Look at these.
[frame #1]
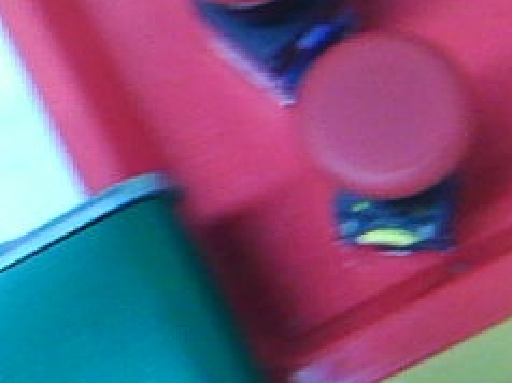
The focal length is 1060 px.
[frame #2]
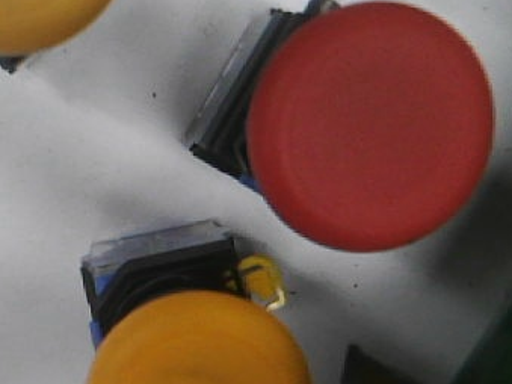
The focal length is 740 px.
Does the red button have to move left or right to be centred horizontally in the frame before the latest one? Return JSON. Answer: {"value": "left"}
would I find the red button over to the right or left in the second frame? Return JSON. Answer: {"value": "right"}
